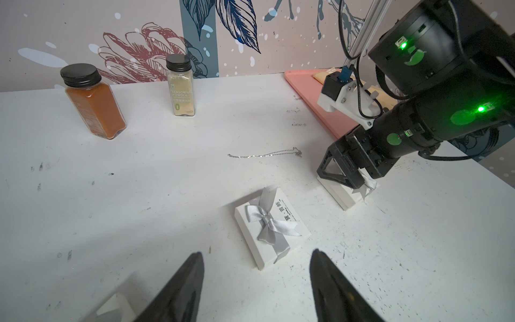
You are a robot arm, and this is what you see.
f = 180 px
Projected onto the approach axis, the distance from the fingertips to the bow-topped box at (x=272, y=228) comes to 3.9 inches.
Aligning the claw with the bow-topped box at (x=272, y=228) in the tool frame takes 0.8 inches right and 3.3 inches down.
